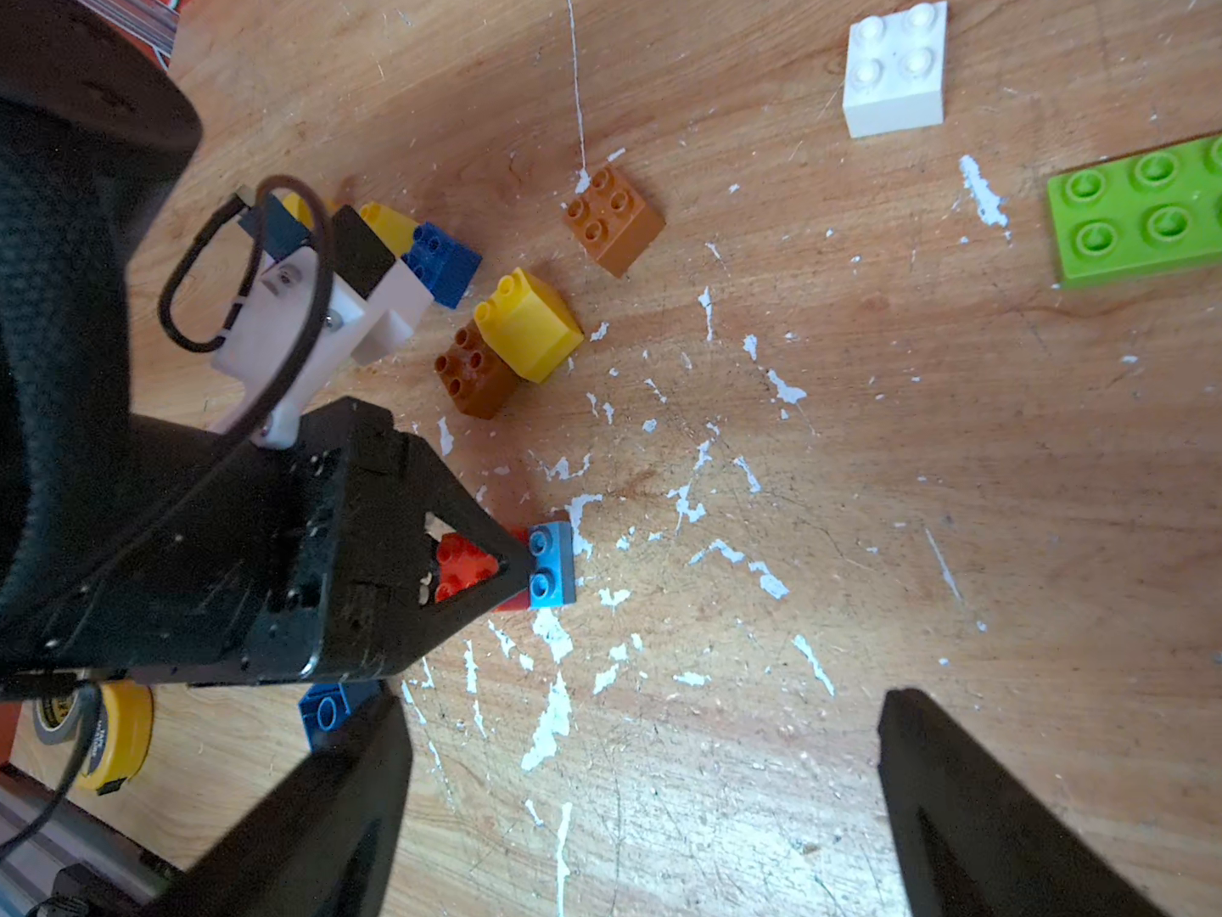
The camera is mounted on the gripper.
Please work out how wide the white brick at (x=894, y=69) is.
32 millimeters.

Which is further into the scene, the white brick at (x=894, y=69) or the lime plate at (x=1212, y=196)?
The white brick.

distance the lime plate at (x=1212, y=196) and the white brick at (x=894, y=69)
98 millimeters.

